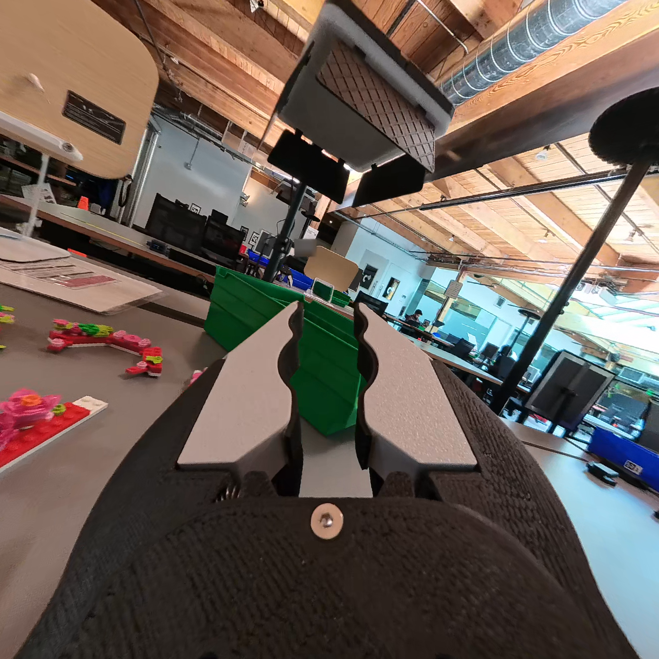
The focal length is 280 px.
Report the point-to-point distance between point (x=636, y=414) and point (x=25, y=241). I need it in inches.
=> 281.7
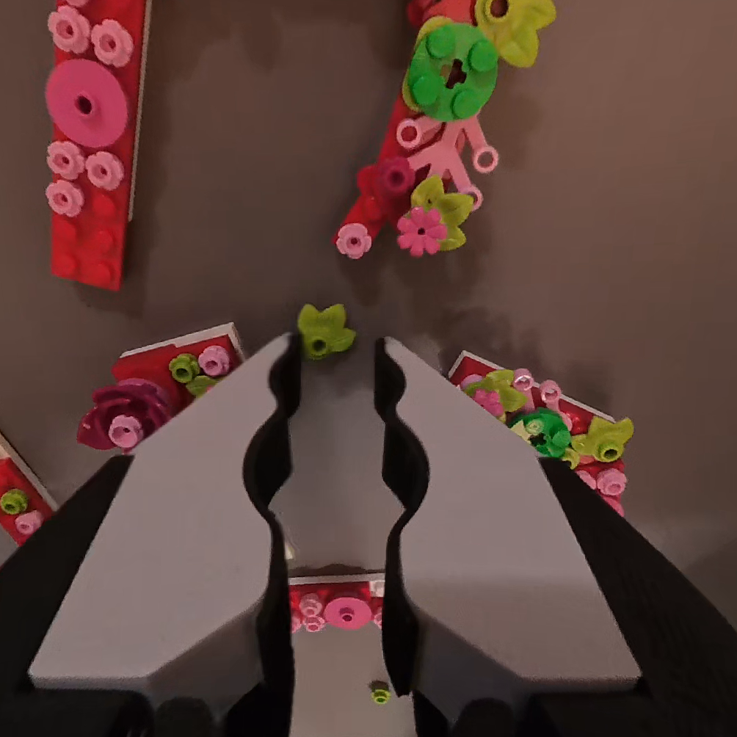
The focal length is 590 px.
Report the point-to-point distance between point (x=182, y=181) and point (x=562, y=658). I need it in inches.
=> 4.8
